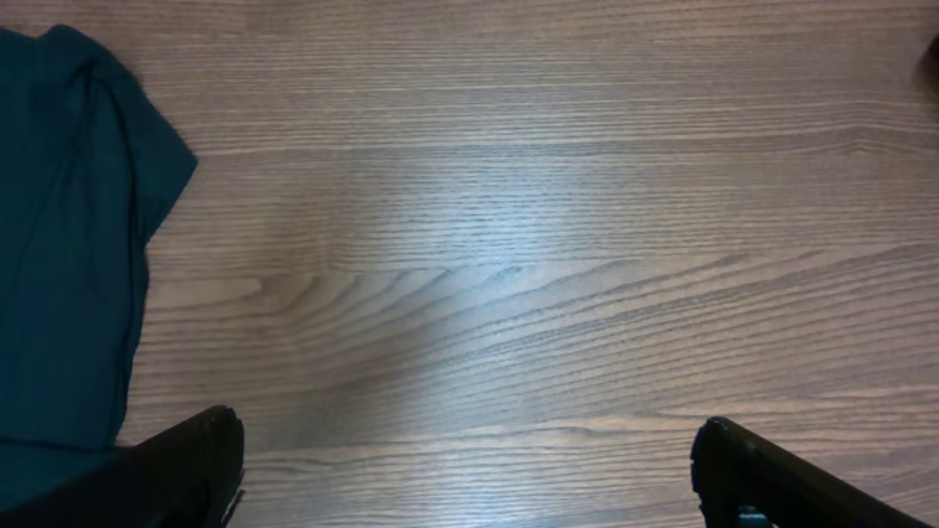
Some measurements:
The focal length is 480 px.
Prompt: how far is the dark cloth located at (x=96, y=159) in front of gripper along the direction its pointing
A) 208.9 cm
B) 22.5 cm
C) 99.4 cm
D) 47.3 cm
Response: B

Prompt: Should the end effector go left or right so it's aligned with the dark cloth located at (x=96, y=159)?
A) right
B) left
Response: B

